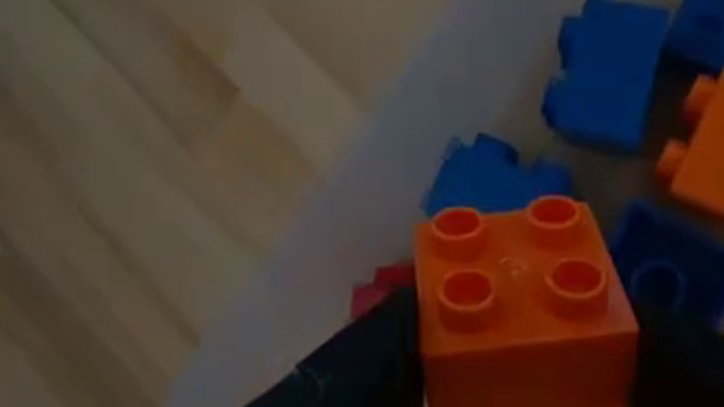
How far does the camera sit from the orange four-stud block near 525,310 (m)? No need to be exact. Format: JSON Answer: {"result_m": 0.09}
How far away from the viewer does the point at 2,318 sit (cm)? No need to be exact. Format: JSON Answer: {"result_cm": 24}
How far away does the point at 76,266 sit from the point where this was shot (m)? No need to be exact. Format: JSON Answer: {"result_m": 0.23}
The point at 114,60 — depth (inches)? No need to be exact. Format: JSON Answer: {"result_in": 9}
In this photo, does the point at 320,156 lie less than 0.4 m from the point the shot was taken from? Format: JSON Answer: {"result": true}
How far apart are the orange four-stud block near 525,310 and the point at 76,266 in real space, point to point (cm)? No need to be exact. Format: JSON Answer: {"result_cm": 18}
